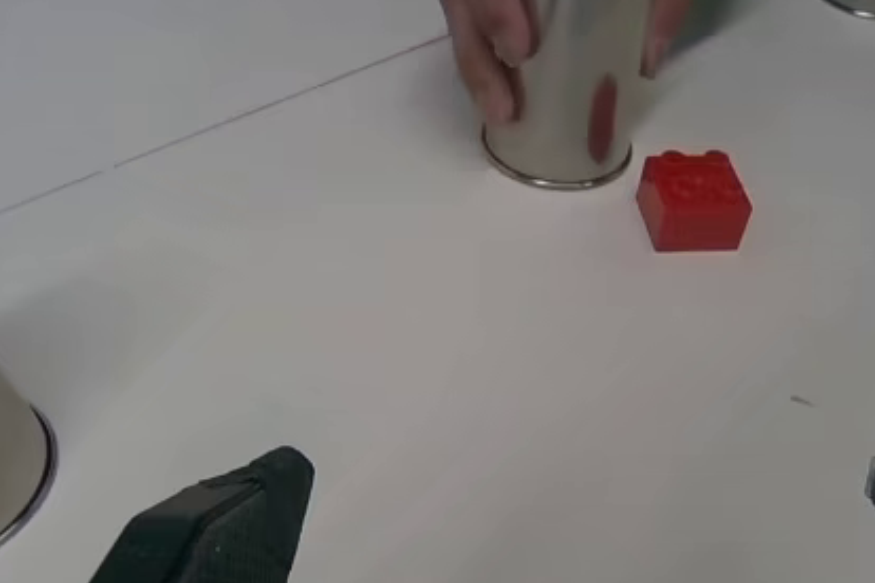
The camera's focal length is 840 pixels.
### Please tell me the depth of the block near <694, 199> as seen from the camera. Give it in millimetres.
The depth is 291 millimetres.

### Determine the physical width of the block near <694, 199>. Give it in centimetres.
I'd put it at 4.0 centimetres.

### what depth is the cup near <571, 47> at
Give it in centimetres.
I'd estimate 29.1 centimetres.

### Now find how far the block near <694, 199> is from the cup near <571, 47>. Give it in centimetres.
Around 6.9 centimetres.

